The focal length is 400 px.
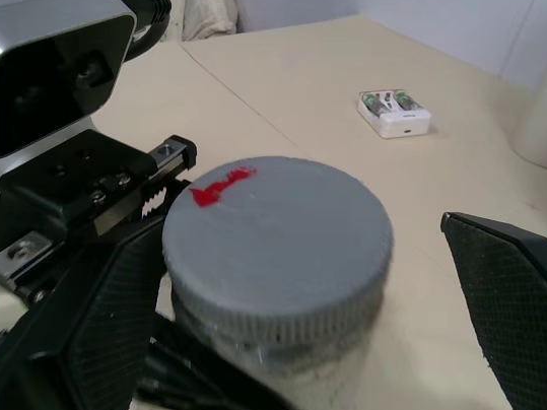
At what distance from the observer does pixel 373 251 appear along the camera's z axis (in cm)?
7.7

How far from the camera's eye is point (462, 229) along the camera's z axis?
0.092 meters

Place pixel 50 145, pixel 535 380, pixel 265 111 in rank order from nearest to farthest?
pixel 535 380, pixel 50 145, pixel 265 111

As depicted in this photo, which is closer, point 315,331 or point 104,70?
point 315,331

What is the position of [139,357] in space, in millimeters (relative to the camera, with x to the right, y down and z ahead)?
(-25, 28, 75)

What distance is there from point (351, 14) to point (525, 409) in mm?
864

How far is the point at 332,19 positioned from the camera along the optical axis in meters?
0.773

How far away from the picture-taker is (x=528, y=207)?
0.384 m

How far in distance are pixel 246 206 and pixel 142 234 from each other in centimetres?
2.2

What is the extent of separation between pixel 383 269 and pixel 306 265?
0.062ft

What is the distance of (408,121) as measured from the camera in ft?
1.492

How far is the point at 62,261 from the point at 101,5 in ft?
0.235

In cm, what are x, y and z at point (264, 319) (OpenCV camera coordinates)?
(-0.2, 2.1, 7.5)

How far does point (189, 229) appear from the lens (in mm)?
83

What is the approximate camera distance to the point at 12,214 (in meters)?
0.123

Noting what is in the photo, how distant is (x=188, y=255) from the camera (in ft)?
0.260

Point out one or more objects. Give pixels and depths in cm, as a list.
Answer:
- battery charger (393,113): 45.6 cm

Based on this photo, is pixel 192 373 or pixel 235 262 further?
pixel 192 373
